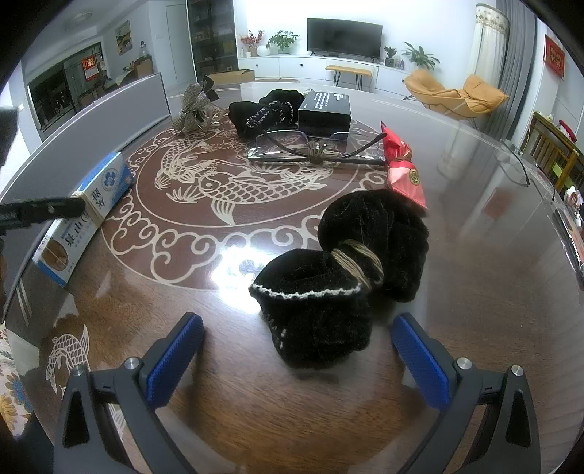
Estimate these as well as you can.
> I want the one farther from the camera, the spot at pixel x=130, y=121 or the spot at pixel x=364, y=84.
spot at pixel x=364, y=84
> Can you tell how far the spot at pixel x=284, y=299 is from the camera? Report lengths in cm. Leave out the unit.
9
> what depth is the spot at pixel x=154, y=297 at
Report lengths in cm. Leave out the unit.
12
